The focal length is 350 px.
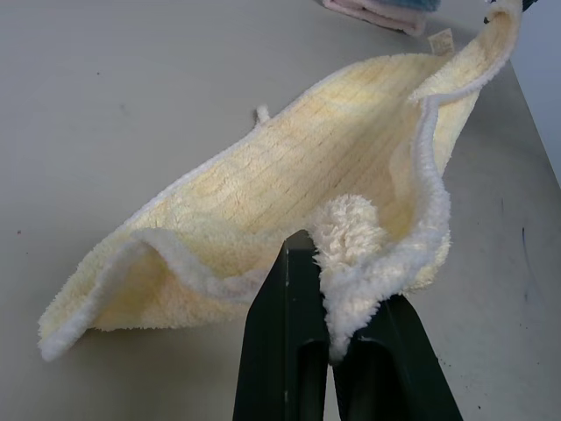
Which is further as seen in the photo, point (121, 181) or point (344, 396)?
point (121, 181)

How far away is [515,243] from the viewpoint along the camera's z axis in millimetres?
273

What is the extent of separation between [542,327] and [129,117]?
1.107 ft

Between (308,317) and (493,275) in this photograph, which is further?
(493,275)

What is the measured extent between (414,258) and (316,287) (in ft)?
0.067

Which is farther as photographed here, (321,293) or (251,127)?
(251,127)

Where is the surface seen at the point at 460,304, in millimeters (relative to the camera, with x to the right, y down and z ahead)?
(120, 63, 231)

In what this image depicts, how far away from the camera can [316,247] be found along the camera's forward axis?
2.89 inches

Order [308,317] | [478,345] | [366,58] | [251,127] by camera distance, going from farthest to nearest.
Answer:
[366,58] > [251,127] > [478,345] > [308,317]

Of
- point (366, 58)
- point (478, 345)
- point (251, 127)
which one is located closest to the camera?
point (478, 345)

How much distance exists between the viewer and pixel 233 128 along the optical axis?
0.275m

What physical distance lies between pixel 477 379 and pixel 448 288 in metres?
0.058

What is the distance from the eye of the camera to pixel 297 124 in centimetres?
25.2

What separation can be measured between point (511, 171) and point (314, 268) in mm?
341

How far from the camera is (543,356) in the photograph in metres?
0.222

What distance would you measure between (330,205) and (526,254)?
26.4 cm

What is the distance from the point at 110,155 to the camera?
24.2cm

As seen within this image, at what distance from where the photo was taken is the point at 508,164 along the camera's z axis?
0.334 metres

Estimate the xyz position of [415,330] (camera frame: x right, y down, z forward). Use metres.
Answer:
(0.023, 0.021, 0.060)

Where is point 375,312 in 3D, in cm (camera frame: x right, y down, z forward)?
(1.7, 1.8, 6.1)

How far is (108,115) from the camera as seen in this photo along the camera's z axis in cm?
26.4

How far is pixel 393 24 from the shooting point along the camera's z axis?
46.0 cm

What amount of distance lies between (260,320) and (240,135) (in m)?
0.226
